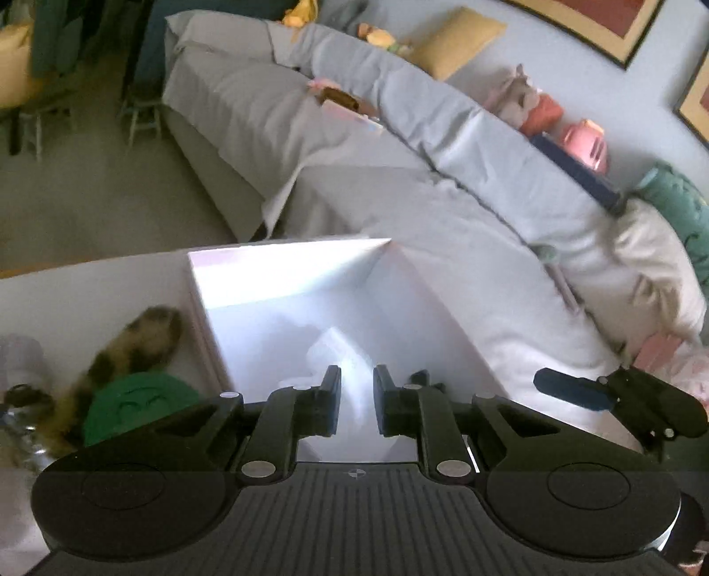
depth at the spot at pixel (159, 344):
190 millimeters.
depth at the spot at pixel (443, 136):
1038 millimeters.
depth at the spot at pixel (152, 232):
916 millimeters.
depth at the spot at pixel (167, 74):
1129 millimeters.
